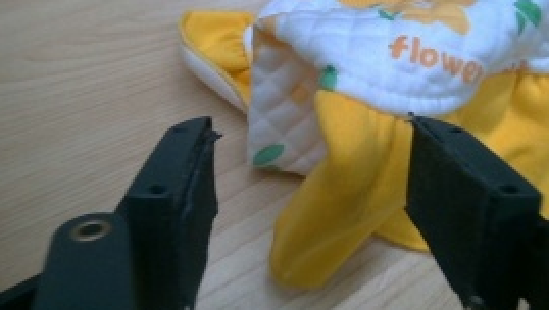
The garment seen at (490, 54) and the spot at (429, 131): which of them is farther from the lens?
The garment seen at (490, 54) is deeper.

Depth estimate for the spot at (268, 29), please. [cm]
It's 13.9 cm away.

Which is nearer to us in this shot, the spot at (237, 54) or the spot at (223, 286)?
That would be the spot at (223, 286).

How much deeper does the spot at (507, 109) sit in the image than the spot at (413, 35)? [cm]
4.1 cm more distance.

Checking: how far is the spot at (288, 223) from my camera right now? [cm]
About 13.5 cm from the camera.

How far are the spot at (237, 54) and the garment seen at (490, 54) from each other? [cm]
It comes to 10.6 cm.

